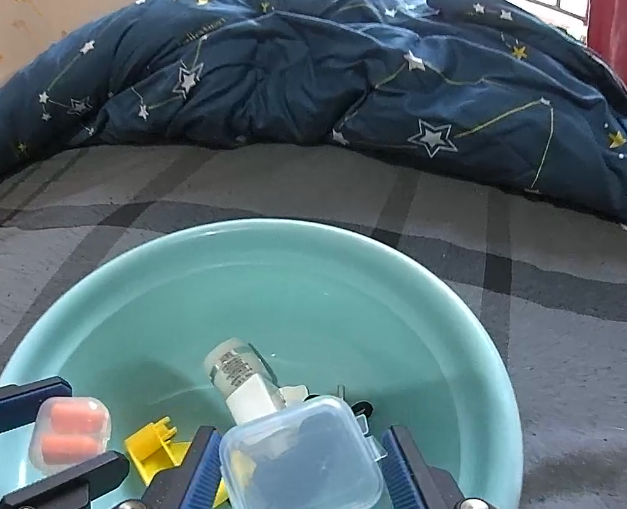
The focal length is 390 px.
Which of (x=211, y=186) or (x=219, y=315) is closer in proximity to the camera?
(x=219, y=315)

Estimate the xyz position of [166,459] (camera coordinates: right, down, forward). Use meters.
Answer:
(-0.095, 0.128, 0.210)

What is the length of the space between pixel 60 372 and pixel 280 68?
45.3cm

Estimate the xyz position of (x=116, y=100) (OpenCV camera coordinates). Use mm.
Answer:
(-322, -277, 559)

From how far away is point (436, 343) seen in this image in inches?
7.43

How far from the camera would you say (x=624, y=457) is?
17.6 cm

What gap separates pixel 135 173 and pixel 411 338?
1.603ft

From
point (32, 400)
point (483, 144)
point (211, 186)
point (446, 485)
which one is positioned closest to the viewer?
point (446, 485)

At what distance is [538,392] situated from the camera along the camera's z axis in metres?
0.237

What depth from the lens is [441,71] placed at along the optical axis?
41.9cm

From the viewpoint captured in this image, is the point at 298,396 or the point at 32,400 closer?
the point at 32,400

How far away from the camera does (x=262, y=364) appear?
0.827ft

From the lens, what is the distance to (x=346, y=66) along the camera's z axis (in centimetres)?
43.2

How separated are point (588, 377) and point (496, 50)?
38.7 cm

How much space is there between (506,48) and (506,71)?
102 millimetres

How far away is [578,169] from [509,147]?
89 mm

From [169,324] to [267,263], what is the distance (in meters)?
0.080

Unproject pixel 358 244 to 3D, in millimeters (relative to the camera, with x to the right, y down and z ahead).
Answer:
(26, -6, 229)

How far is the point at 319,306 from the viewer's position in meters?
0.248

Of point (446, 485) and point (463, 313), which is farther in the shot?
point (463, 313)

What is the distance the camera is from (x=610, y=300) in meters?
0.298

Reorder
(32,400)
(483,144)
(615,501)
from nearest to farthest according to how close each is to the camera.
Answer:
(32,400), (615,501), (483,144)

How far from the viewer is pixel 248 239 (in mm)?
251
